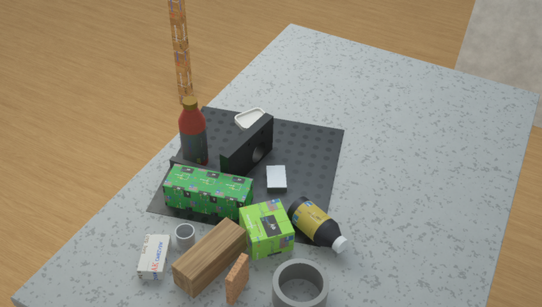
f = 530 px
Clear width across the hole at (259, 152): 1.9 in
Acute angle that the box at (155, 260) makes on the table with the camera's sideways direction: 88 degrees
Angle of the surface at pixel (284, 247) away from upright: 0 degrees
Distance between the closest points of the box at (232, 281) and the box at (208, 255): 1.4 in
